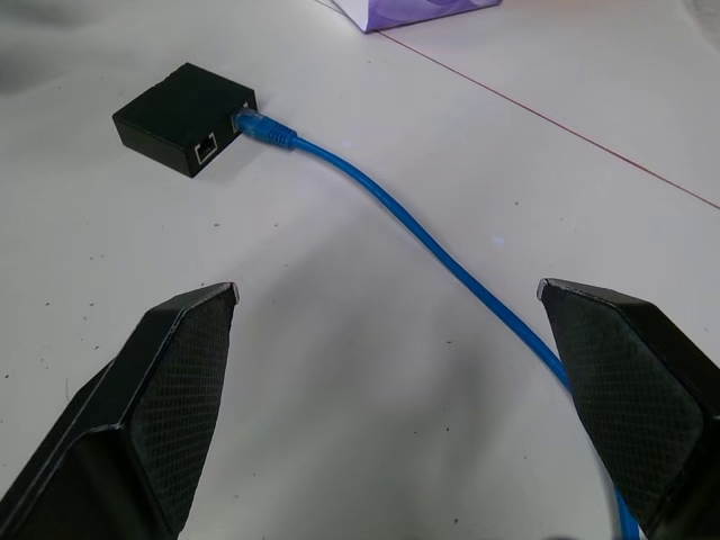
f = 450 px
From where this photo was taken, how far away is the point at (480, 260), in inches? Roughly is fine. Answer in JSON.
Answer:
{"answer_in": 7}
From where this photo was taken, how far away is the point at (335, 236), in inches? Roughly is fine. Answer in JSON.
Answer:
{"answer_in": 8}
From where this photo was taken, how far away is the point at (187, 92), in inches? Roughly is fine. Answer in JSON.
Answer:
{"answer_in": 9}
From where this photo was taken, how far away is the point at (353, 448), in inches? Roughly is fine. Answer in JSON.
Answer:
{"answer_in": 5}
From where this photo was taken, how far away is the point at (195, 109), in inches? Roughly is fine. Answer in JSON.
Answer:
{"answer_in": 8}
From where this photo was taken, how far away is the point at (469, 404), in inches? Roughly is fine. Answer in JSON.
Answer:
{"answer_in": 6}
